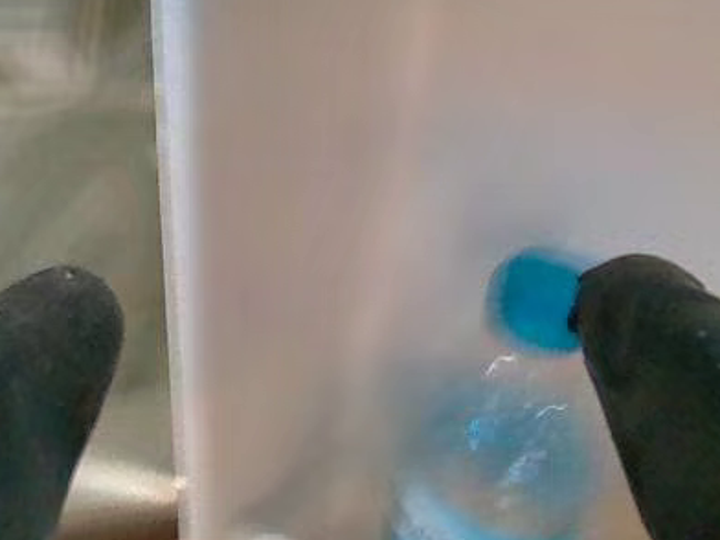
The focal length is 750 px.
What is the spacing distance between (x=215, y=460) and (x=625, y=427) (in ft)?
0.564

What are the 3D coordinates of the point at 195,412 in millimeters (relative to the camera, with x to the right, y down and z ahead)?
(-50, 43, 219)

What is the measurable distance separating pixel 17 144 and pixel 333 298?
23.7 centimetres

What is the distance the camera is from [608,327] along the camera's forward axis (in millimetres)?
96

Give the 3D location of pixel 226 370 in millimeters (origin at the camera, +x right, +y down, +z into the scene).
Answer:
(-41, 30, 221)

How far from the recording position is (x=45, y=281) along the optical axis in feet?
0.289

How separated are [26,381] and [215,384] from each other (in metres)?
0.152

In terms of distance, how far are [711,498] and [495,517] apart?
195 millimetres

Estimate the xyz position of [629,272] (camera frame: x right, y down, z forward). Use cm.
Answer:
(3.4, 0.0, 9.7)

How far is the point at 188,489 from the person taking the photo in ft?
0.790

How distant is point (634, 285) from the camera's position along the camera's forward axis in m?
0.093

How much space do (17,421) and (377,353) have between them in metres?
0.210

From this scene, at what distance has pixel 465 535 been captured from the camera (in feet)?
0.831

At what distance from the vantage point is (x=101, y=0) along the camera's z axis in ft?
1.289

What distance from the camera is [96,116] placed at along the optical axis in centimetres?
38.8

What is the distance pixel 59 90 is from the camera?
14.69 inches

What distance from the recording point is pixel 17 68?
0.358 m
